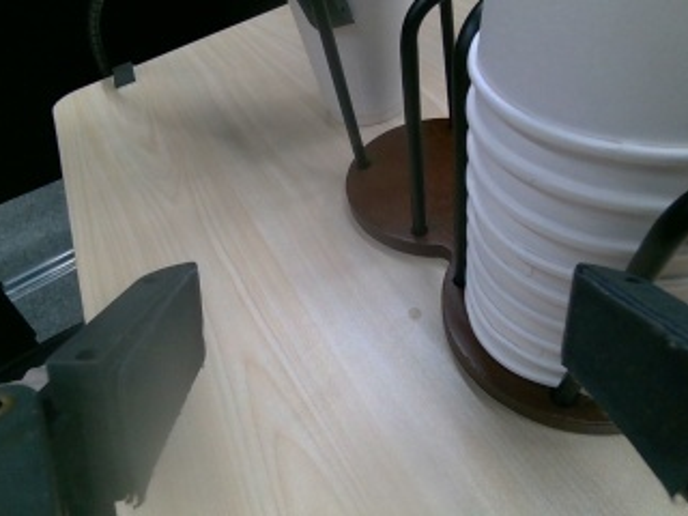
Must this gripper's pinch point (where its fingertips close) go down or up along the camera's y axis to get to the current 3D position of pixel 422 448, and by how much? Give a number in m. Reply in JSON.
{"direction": "down", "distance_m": 0.068}

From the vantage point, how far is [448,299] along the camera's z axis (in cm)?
21.0

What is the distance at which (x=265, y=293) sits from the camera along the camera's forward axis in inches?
9.67

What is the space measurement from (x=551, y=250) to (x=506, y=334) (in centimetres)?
5.5

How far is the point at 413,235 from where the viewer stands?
0.784 ft

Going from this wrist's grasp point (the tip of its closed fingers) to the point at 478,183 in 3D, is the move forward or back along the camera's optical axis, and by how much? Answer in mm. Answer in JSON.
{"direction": "forward", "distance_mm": 30}

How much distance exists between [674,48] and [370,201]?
18.5 cm

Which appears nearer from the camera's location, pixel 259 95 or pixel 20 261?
pixel 259 95

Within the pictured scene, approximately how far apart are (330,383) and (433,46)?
0.299m

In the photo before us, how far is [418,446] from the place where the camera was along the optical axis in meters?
0.183

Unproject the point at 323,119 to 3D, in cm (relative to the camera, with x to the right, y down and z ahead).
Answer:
(-1.5, -10.2, 34.2)

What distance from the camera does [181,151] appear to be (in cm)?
35.0

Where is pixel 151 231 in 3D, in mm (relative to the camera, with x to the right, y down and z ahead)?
(-122, -17, 296)

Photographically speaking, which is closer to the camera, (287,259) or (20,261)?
(287,259)

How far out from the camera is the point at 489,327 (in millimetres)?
180

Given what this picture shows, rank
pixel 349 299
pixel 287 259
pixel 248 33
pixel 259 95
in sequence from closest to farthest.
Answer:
pixel 349 299, pixel 287 259, pixel 259 95, pixel 248 33

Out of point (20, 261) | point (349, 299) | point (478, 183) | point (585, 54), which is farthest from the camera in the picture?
point (20, 261)

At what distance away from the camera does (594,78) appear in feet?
0.293

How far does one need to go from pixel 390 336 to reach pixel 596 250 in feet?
0.382

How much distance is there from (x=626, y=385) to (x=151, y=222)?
0.287m

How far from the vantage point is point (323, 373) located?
21.1 centimetres

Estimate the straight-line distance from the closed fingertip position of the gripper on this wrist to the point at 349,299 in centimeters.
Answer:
12.2

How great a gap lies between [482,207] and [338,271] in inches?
4.43

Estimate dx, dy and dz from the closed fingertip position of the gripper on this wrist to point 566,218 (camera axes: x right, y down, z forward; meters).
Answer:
(0.046, -0.016, 0.001)

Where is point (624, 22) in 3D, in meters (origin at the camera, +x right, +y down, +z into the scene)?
(0.049, -0.041, 0.082)

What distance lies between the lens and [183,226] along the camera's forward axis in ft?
0.963
